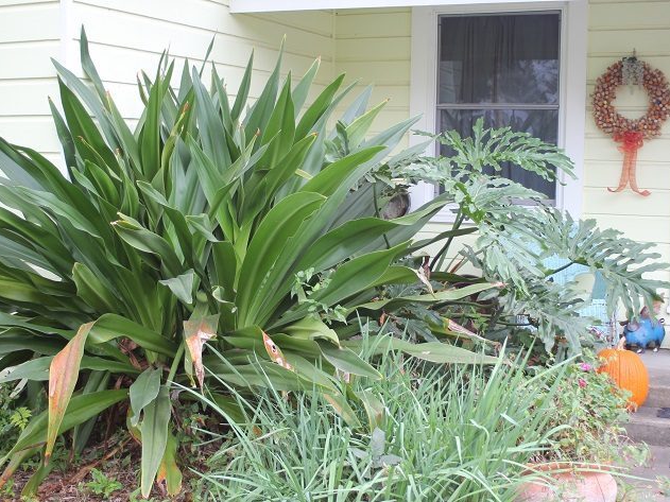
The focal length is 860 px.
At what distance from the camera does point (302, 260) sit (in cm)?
339

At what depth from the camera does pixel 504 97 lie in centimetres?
593

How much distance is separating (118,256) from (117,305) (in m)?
0.20

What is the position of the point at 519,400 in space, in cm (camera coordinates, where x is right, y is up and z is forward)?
(62, -50, 292)

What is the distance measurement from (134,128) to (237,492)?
2.32 m

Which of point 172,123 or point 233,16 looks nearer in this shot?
point 172,123

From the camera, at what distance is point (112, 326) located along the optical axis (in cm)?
302

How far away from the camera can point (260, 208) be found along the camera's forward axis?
335 cm

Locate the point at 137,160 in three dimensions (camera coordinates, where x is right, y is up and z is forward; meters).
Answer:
(-0.80, 0.37, 3.48)

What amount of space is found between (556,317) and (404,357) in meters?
0.76

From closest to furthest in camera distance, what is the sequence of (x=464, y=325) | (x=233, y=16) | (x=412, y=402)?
1. (x=412, y=402)
2. (x=464, y=325)
3. (x=233, y=16)

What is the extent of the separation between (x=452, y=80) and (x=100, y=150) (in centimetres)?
322

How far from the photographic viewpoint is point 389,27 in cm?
612

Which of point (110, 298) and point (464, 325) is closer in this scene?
point (110, 298)

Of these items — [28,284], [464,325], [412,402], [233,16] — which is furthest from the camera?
[233,16]

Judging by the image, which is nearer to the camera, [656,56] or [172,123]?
[172,123]

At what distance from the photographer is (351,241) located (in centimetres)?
342

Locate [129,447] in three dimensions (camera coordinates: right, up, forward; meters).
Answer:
(-0.79, -0.76, 3.32)

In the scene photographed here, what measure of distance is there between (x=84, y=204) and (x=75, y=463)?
38.7 inches

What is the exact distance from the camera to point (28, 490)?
300 cm

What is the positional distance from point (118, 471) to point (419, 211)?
1.62 metres

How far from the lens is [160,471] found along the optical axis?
2.91 metres

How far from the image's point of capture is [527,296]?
385 cm
